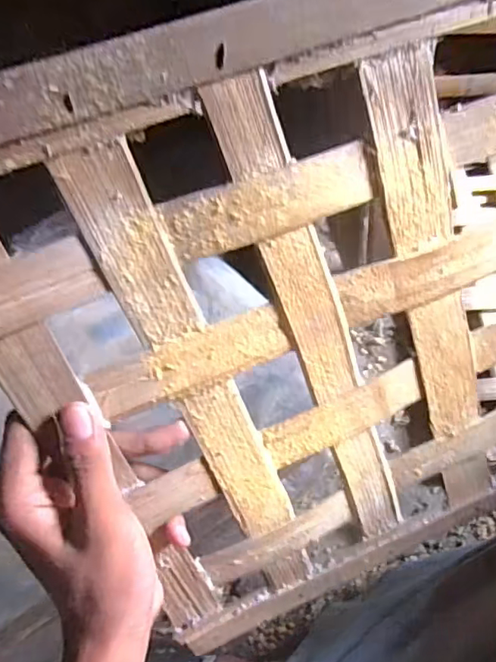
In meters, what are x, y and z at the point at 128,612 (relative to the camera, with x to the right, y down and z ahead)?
(-0.061, 0.146, 0.261)

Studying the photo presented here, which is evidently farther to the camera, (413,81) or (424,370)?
(424,370)

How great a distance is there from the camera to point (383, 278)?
0.30 meters

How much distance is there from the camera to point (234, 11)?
0.26 metres

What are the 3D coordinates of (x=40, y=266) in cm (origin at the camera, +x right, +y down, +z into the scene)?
(-8.5, -2.1, 27.2)

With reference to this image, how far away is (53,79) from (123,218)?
0.167ft

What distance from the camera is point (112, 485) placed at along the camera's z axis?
0.28 m

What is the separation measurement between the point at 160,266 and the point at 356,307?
0.10 metres

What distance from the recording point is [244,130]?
0.27 meters

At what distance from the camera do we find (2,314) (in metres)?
0.27

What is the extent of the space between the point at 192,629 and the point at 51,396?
7.12 inches

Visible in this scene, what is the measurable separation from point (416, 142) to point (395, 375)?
0.399ft

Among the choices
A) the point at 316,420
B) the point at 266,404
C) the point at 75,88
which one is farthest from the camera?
the point at 266,404

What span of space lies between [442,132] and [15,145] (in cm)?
19.3

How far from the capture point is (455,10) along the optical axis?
0.914 ft

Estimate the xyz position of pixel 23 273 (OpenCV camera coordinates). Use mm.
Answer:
(-92, -18, 270)

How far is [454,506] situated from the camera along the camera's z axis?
354mm

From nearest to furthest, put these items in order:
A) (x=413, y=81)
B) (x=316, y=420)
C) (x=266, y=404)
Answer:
(x=413, y=81) → (x=316, y=420) → (x=266, y=404)

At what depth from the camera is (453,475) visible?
350 millimetres

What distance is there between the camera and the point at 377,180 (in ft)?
0.95

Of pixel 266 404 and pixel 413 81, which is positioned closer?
pixel 413 81

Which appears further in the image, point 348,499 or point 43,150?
point 348,499

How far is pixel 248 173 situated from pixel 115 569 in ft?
0.66
